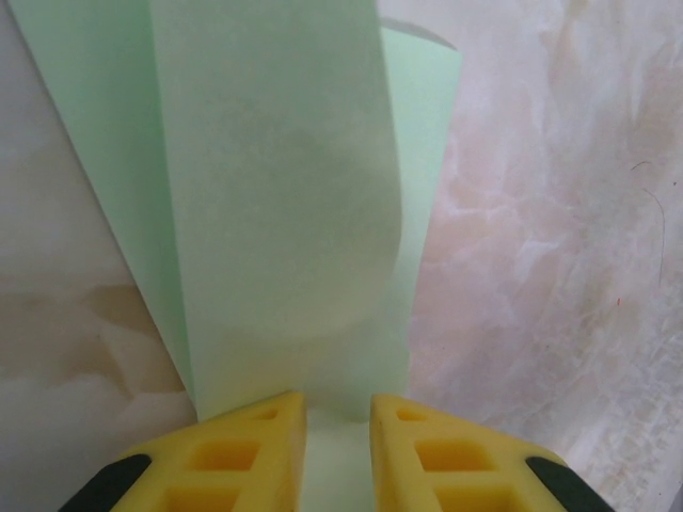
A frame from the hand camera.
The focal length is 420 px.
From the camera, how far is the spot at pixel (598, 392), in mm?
204 mm.
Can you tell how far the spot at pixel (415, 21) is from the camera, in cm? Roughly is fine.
Roughly 8 cm from the viewpoint.
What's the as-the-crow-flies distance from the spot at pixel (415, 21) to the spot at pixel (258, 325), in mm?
The distance is about 64 mm.
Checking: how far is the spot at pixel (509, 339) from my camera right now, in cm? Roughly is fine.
About 14 cm.
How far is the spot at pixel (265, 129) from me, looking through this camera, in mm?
Depth: 67 mm.
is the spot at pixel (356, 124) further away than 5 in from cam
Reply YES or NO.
NO
